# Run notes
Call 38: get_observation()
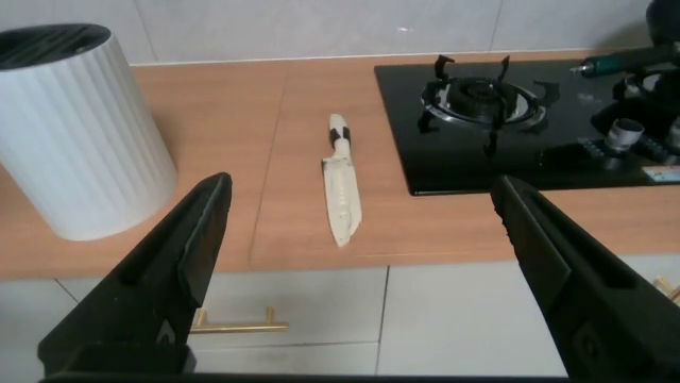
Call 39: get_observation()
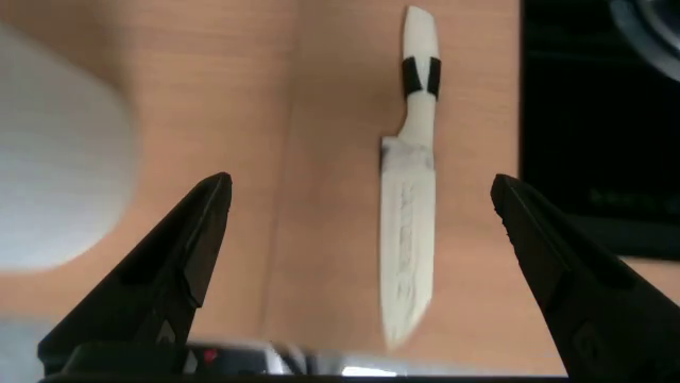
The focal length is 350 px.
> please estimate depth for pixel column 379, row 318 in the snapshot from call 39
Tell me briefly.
0.286 metres or so.
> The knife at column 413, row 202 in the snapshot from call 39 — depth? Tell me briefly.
About 0.288 metres from the camera.
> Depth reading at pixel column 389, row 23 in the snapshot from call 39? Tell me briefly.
0.326 metres from the camera.
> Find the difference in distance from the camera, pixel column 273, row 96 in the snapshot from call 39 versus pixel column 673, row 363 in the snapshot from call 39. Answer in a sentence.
The gap is 0.258 metres.
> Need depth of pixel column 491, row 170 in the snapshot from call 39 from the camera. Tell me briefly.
Roughly 0.302 metres from the viewpoint.
